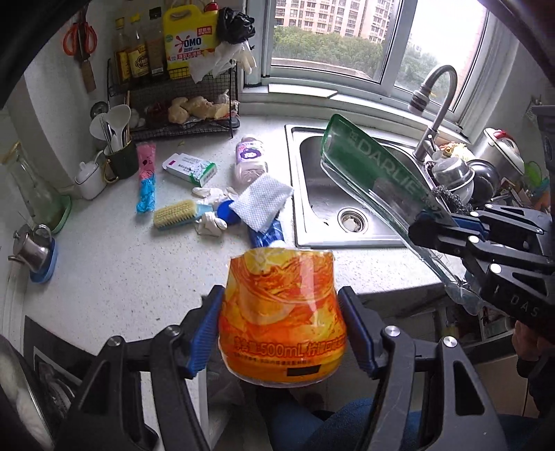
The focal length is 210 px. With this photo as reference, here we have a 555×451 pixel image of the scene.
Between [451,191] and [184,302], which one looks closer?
[184,302]

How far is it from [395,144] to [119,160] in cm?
81.6

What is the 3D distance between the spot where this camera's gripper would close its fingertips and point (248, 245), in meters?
0.226

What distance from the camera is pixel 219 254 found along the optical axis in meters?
0.338

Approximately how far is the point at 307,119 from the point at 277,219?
41.3 centimetres

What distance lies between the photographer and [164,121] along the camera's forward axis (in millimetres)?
467

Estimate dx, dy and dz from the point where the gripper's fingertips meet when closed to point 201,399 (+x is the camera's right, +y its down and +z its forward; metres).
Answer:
(-0.112, 0.203, 0.086)

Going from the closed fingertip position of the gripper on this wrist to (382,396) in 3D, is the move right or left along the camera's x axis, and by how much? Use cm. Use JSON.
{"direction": "right", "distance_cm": 2.7}

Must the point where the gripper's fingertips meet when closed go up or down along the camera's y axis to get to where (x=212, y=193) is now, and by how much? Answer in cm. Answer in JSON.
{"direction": "up", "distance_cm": 11.2}

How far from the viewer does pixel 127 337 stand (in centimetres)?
24.1

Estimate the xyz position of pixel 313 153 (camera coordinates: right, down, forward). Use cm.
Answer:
(10.1, -23.8, 60.2)

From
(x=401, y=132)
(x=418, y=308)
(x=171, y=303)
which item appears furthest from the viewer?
(x=418, y=308)

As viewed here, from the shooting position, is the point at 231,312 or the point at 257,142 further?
the point at 257,142

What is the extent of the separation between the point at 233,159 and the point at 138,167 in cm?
25.6

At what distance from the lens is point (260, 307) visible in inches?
2.97

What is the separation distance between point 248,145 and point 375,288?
374 mm

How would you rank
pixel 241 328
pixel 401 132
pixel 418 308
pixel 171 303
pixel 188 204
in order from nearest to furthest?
pixel 241 328, pixel 171 303, pixel 188 204, pixel 401 132, pixel 418 308

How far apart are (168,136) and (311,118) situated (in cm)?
45.2

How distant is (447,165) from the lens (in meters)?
0.475

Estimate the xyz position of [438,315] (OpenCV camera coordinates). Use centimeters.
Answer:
(96.9, 50.6, 94.9)

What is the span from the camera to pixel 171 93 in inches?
18.05

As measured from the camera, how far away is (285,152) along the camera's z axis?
49.9 centimetres

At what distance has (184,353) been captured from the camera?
0.062 meters

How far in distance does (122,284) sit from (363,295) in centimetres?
41.6

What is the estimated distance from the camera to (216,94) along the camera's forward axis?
492 millimetres

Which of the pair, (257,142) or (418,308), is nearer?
(257,142)

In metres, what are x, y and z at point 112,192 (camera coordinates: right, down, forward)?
(-0.418, -0.100, 0.398)
